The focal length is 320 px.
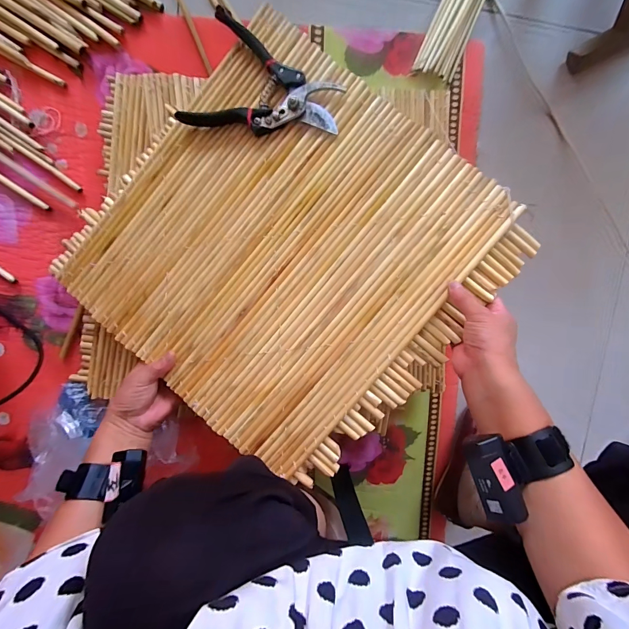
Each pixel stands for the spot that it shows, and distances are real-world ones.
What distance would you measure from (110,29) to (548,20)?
26.33 inches

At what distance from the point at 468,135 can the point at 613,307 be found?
0.415 meters

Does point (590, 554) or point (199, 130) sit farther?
point (199, 130)

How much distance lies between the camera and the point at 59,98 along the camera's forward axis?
48.8 cm

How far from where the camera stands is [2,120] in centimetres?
48.8

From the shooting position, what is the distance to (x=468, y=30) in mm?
477

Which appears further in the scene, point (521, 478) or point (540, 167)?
point (540, 167)

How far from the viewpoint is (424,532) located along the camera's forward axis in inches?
23.33

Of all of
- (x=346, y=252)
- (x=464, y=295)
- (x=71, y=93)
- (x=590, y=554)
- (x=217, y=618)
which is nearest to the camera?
(x=217, y=618)

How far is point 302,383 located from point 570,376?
0.574m

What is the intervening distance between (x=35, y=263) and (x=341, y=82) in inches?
20.67

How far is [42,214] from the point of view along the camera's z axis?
0.516m

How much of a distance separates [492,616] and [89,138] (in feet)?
2.327

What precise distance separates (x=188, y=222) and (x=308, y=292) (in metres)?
0.183

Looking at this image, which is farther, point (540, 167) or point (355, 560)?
point (540, 167)

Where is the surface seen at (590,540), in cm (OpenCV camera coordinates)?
(21.8, 17.8, 23.5)

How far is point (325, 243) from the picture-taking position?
1.309 feet

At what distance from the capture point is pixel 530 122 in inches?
20.08

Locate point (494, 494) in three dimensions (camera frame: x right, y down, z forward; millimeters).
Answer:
(154, 154, 261)

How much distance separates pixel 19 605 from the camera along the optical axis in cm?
23.4

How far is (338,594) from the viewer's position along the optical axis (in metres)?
0.219

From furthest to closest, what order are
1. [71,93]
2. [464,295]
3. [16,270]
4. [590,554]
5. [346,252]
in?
1. [16,270]
2. [71,93]
3. [346,252]
4. [464,295]
5. [590,554]

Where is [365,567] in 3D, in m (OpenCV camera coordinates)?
(0.041, 0.197, 0.244)
